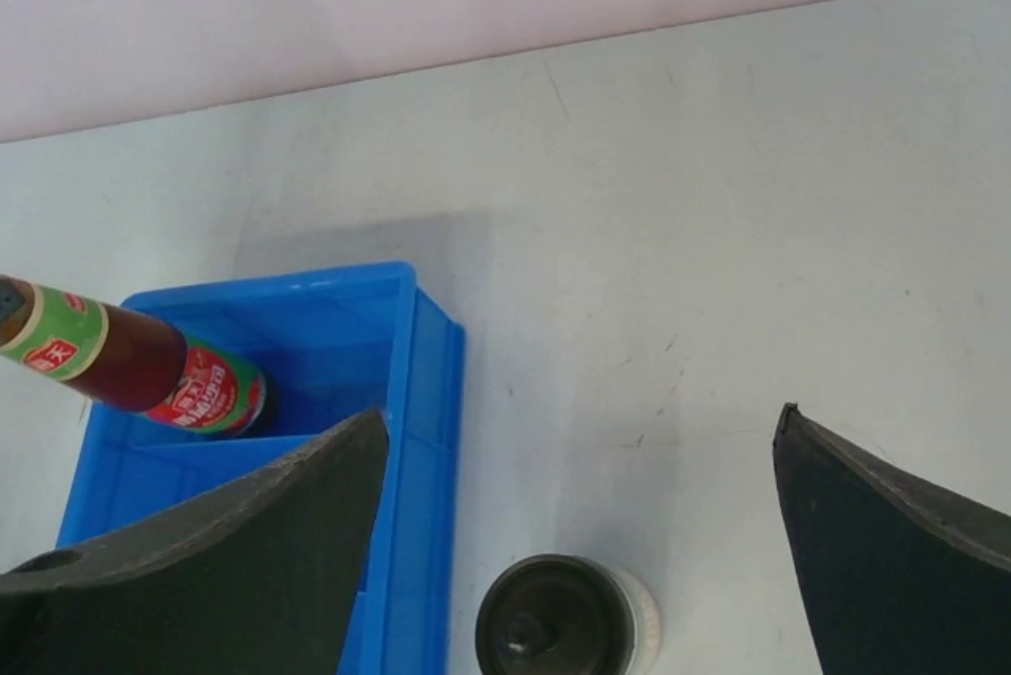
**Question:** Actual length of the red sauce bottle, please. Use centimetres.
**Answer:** 15.4

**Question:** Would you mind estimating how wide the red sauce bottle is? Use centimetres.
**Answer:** 4.9

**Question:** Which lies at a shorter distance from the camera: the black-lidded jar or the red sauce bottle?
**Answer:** black-lidded jar

